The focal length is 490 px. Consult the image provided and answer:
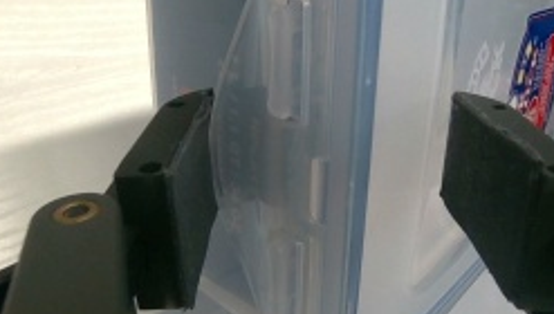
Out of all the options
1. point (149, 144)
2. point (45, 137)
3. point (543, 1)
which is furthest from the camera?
point (45, 137)

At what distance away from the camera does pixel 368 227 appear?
105mm

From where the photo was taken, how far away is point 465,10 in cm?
12.6

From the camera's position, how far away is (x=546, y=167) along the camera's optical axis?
75mm

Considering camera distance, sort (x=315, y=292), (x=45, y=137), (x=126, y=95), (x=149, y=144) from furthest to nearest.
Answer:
(x=126, y=95) > (x=45, y=137) > (x=315, y=292) > (x=149, y=144)

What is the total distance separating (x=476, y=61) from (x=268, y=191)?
8.0cm

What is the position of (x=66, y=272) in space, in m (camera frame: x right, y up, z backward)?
(-0.027, -0.015, -0.063)

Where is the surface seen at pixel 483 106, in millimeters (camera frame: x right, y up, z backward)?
(42, 10, -97)

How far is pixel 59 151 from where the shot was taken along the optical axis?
359 millimetres

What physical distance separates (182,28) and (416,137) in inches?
2.83

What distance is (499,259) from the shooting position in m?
0.09

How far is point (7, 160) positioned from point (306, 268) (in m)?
0.29

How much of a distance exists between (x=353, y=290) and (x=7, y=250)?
0.28 metres

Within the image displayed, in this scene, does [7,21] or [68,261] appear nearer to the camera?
[68,261]

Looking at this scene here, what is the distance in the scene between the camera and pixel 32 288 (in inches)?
2.40

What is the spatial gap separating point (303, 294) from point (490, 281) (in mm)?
572

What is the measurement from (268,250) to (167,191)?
47mm

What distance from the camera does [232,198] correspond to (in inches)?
4.87

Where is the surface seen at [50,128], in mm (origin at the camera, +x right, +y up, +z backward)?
(-165, 21, -362)

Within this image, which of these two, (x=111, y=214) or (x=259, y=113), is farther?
(x=259, y=113)

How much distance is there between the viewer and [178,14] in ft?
0.45

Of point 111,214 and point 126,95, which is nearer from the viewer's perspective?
point 111,214

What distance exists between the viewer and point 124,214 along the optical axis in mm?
81
